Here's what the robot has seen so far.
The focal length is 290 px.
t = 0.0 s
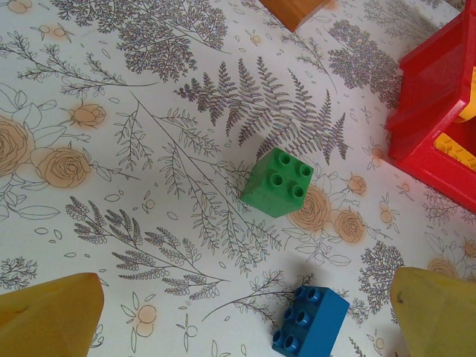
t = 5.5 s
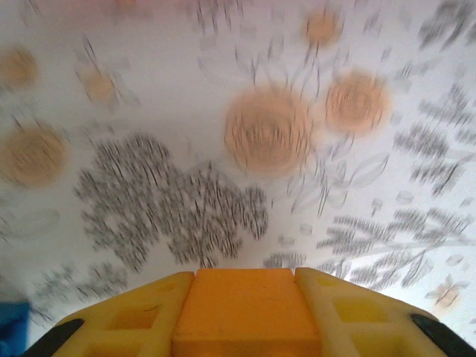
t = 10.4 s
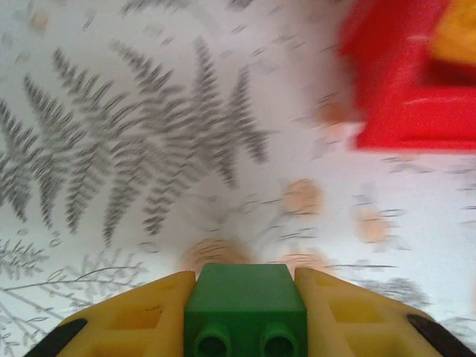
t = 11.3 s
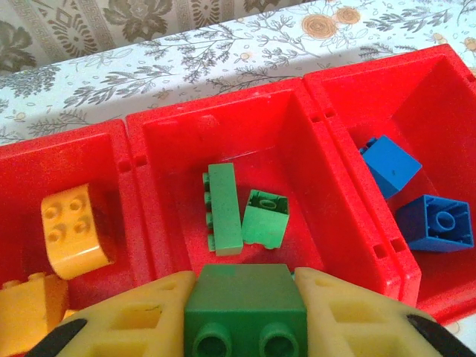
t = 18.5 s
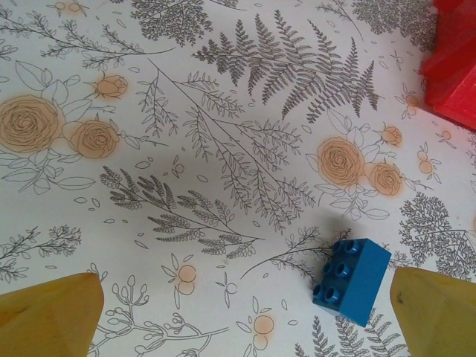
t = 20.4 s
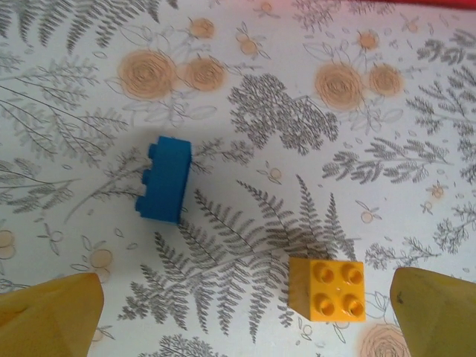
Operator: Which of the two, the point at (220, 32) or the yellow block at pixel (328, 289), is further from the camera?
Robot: point at (220, 32)
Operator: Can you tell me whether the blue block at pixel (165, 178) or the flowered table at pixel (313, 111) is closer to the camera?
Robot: blue block
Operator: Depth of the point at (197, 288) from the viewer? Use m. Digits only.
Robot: 0.182
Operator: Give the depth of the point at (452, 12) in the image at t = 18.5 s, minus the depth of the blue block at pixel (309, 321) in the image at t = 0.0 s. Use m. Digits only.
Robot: 0.096
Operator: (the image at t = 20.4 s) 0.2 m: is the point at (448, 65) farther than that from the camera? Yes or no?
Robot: Yes
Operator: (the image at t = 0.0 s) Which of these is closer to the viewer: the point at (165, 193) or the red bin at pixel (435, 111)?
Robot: point at (165, 193)
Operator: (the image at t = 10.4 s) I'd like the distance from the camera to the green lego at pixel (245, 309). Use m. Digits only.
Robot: 0.072
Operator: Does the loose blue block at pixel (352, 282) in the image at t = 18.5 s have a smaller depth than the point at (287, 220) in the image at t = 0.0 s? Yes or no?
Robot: Yes
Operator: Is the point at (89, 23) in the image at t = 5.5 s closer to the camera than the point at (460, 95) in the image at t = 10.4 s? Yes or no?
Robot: No
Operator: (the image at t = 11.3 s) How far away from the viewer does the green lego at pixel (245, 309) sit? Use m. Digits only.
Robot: 0.071
